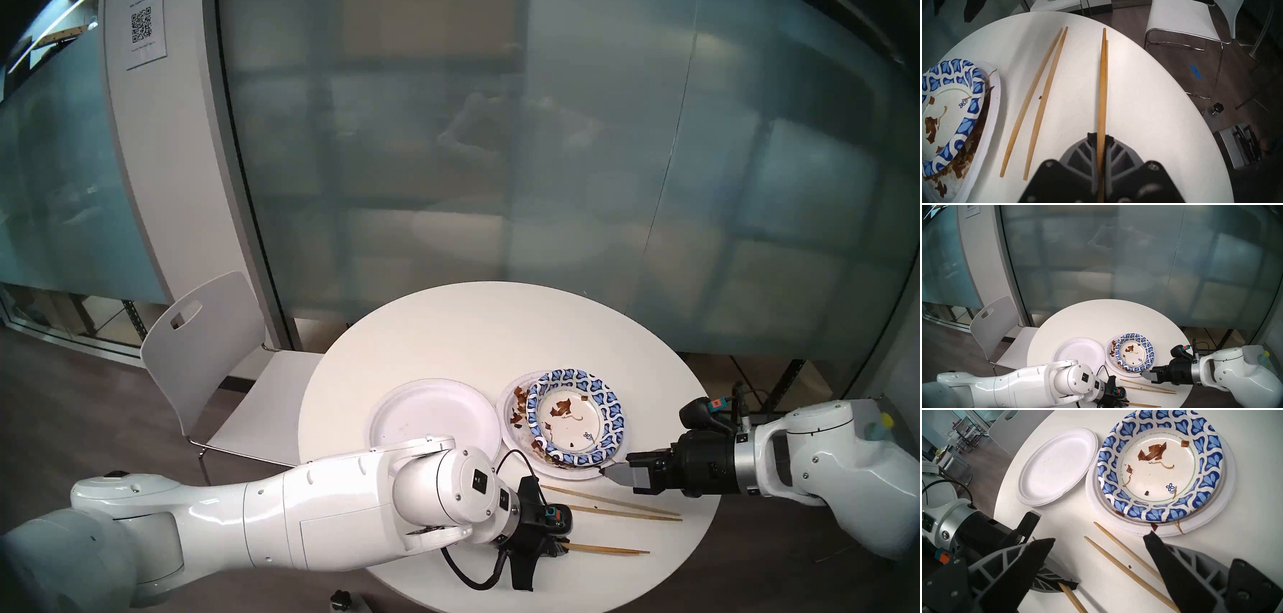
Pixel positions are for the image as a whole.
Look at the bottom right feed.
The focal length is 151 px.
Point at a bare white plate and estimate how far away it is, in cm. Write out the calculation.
Position in the image: (1056, 467)
Opposite edges: (1018, 499), (1095, 434)
Apparent size = sqrt((1095 - 1018)^2 + (499 - 434)^2) = 101 px
Actual size ≈ 25.3 cm
Distance = focal length * actual size / apparent size = 151 * 25.3 / 101 = 37.8 cm
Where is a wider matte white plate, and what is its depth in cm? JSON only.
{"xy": [1202, 522], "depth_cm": 18.0}
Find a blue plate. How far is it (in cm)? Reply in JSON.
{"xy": [1157, 464], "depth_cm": 24.7}
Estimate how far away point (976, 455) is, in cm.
350.8
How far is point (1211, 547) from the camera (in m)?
0.180
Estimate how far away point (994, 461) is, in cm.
267.3
